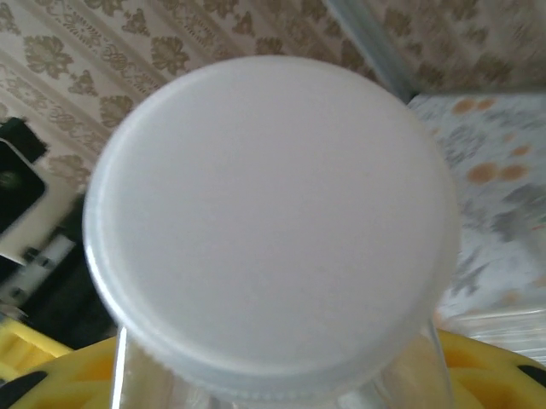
(1) Please determine how far apart the white cap @ 271,221 and pixel 260,255 are. Use a full sentence.
Solution: The segment joining the white cap @ 271,221 and pixel 260,255 has a length of 0.6 cm.
(2) depth from camera for the white cap @ 271,221
Use a full sentence.
Solution: From the lens, the white cap @ 271,221 is about 5.4 cm away.
(3) Pixel 266,37 vs pixel 216,126: is the first one farther from the camera?
Solution: Yes
(4) Is pixel 260,255 or pixel 526,232 the nearer one? Use a full sentence.
Solution: The nearer to the camera, of pixel 260,255 and pixel 526,232, is pixel 260,255.
(5) Tell me the distance between the camera and pixel 174,173. Use a full sentence.
Solution: The distance from the camera to pixel 174,173 comes out to 5.7 cm.
(6) Checking: how far is pixel 385,97 from my camera right now? Use a full sentence.
Solution: The distance between the lens and pixel 385,97 is 6.3 cm.
(7) Is the gap between the camera and pixel 522,365 smaller than 3 cm?
Solution: No
